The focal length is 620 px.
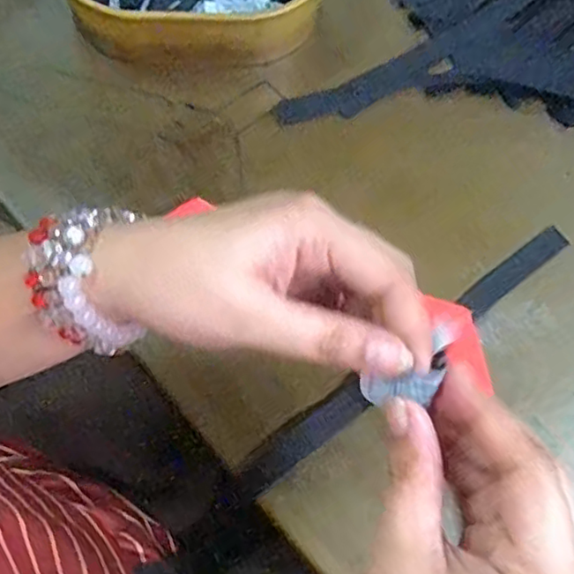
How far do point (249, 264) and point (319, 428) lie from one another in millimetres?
179

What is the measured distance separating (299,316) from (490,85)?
30.2 centimetres

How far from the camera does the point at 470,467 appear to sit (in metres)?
0.230

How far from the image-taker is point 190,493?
47.2 centimetres

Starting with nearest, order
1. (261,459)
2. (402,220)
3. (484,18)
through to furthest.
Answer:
1. (261,459)
2. (402,220)
3. (484,18)

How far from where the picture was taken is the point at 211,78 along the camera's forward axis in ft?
1.391

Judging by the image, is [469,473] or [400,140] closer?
[469,473]

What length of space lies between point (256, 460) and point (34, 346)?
0.158 m

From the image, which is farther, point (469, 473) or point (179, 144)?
point (179, 144)

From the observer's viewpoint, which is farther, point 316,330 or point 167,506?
point 167,506

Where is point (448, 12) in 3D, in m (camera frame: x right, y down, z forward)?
(0.114, -0.195, 0.455)

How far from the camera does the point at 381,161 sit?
0.416 m

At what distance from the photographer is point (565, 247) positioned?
1.362 ft

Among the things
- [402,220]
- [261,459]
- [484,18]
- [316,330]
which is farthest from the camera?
[484,18]

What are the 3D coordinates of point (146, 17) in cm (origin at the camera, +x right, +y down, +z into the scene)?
(-8.5, -16.2, 37.1)

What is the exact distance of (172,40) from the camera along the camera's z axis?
0.389 metres

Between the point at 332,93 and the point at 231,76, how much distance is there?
71 mm

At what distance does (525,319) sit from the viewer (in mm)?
398

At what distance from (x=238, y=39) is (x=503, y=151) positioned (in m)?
0.192

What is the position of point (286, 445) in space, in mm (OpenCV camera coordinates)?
(-1, 93, 364)

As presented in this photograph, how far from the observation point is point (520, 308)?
15.71 inches

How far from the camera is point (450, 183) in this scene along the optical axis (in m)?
0.420

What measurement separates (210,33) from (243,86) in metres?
0.049
